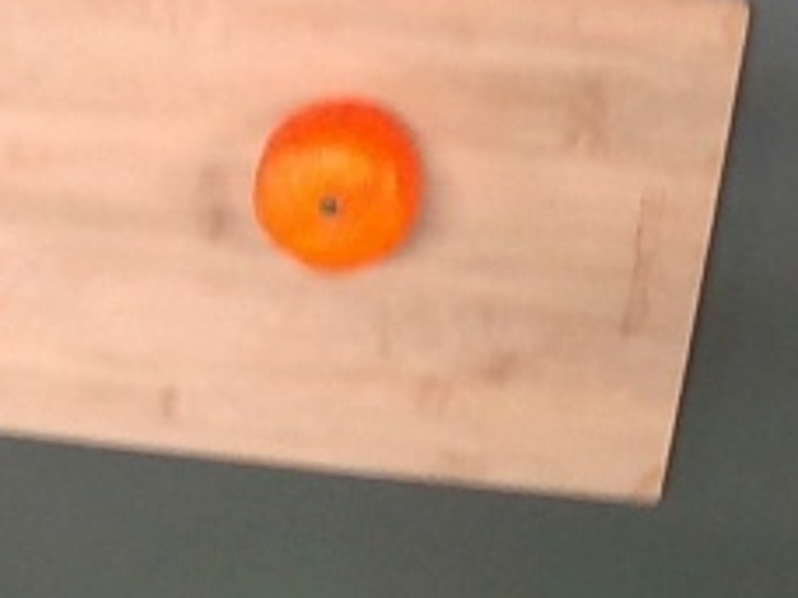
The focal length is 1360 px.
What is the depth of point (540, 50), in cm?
55.6
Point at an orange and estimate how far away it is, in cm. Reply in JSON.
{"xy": [341, 169], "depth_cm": 52.5}
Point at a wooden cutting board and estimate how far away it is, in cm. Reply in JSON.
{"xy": [124, 71], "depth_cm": 57.5}
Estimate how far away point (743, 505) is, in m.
0.641
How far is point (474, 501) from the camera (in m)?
0.652
